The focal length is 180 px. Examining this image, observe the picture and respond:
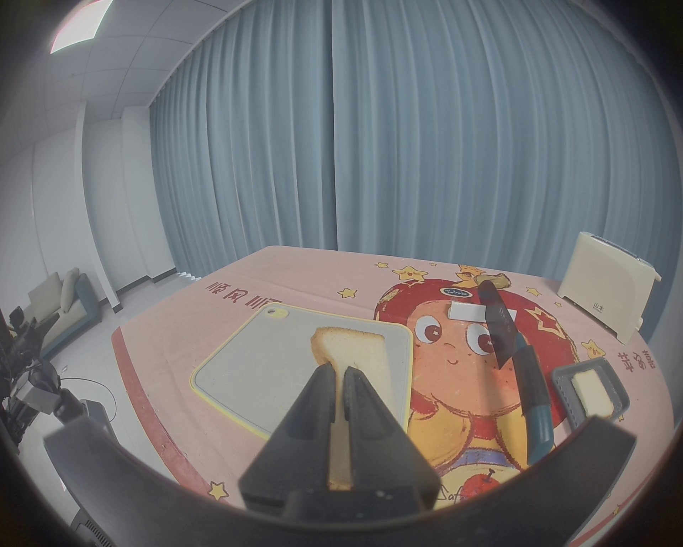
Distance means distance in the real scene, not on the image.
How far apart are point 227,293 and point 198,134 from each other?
1.896 metres

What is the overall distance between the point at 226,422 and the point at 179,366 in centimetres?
12.6

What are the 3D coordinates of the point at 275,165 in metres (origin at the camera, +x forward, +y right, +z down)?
(1.070, -0.429, -0.707)

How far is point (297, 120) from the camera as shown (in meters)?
0.874

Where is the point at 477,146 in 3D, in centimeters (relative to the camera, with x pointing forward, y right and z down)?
(63.5, 64.2, -59.7)

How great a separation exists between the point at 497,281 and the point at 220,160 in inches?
74.09

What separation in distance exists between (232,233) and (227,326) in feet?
4.915

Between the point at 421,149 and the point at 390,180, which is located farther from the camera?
the point at 390,180

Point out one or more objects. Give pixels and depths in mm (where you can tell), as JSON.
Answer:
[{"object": "white label", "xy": [465, 311], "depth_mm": 260}, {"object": "black blade", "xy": [497, 324], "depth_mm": 197}, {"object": "pale bread slice", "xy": [351, 352], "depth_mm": 97}, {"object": "small dark tray", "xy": [563, 384]}]

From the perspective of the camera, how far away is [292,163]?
1.002 meters

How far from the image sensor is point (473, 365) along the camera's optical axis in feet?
0.609

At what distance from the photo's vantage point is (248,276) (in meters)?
0.455

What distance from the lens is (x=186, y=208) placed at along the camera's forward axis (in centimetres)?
167.4

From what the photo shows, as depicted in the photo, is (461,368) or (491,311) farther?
(491,311)

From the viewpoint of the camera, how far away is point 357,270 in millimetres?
453

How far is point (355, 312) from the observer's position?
11.98 inches

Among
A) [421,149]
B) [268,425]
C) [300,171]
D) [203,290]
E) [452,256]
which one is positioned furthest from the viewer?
[300,171]

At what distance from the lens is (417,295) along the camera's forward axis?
34.0 cm
